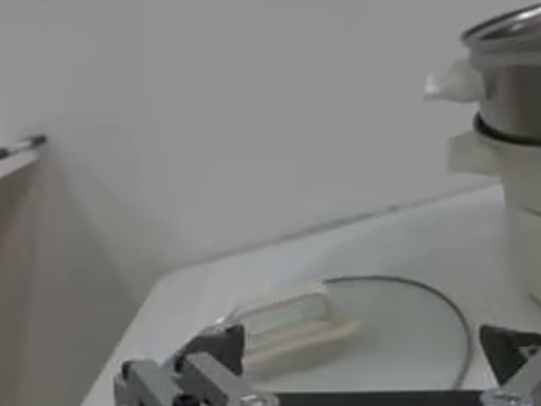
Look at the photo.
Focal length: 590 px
Looking through the camera, point column 67, row 24 is about 742 mm away.
The range from the camera to point column 234, row 297 is 669 mm.
Point column 523, row 248 is at a depth of 440 mm.
